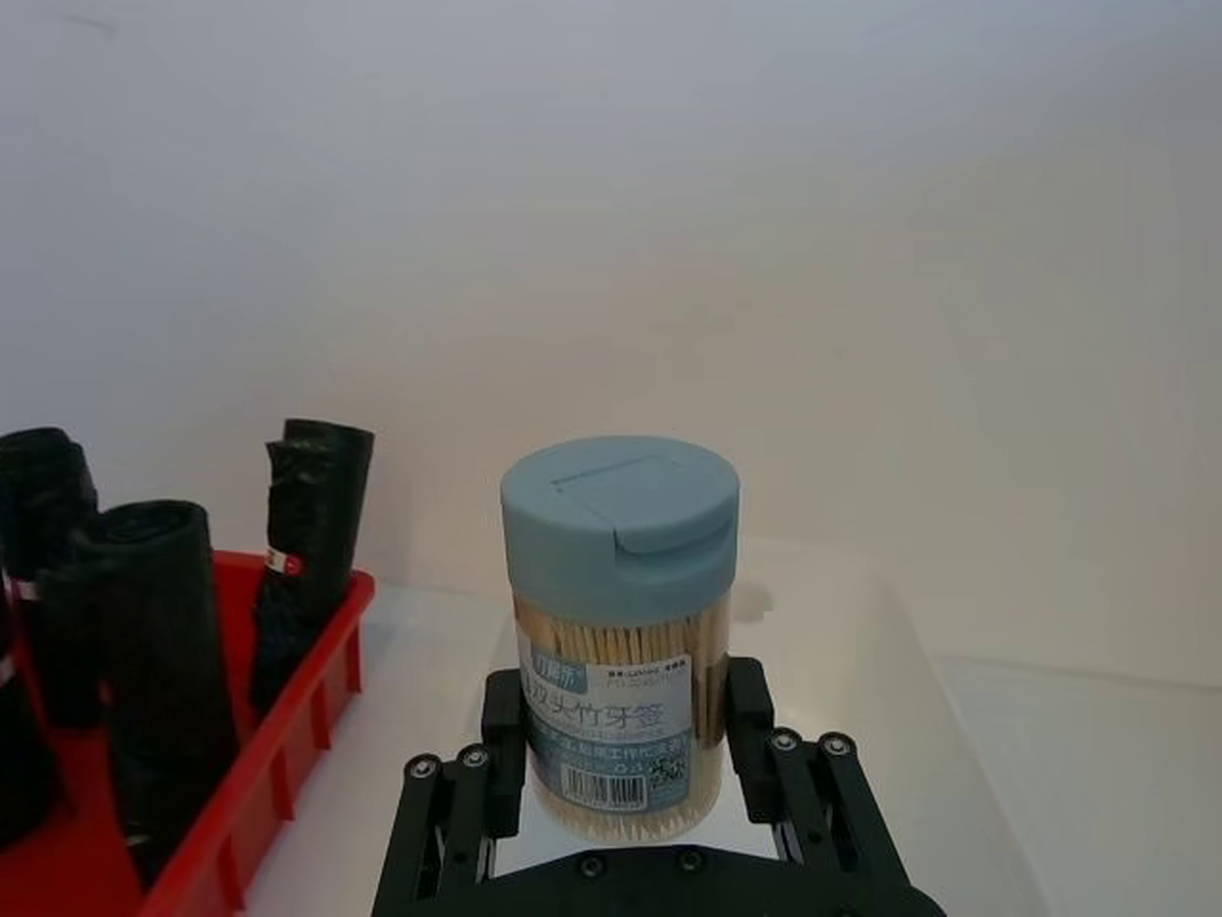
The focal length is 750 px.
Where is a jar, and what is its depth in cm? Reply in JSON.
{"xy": [621, 524], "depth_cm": 12.8}
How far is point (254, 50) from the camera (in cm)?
41.6
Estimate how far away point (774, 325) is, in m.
0.450
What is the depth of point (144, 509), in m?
0.301
